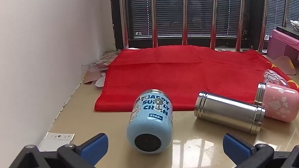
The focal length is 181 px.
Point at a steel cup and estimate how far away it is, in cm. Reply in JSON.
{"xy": [230, 112], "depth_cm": 35.9}
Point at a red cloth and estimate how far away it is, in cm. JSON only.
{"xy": [191, 78], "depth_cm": 54.3}
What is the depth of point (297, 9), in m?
0.728
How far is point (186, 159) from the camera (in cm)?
32.0
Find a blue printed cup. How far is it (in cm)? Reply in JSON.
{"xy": [151, 123], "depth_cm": 29.3}
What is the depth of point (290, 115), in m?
0.344
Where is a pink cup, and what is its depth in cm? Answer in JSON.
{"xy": [279, 102], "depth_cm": 35.3}
